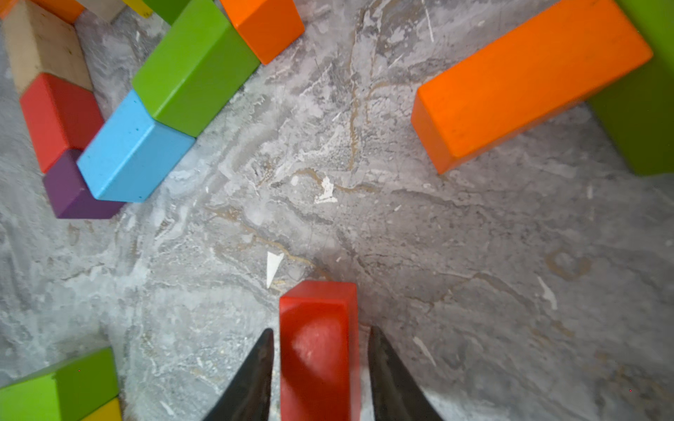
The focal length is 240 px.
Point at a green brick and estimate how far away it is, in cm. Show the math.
Location: (202, 62)
Endpoints: (152, 116), (231, 25)
Size in the image = sqrt((231 - 152)^2 + (116 - 25)^2) = 121 px
True size ≈ 5.9 cm
Distance from the camera = focal length * true size / size in the image = 240 * 5.9 / 121 = 11.7 cm
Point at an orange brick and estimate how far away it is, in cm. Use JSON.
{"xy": [579, 46], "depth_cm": 7.4}
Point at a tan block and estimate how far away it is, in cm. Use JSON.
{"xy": [52, 35], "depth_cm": 16.8}
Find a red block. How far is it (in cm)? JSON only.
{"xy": [64, 120], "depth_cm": 14.8}
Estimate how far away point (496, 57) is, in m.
0.080
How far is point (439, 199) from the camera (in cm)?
11.0
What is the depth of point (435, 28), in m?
0.114
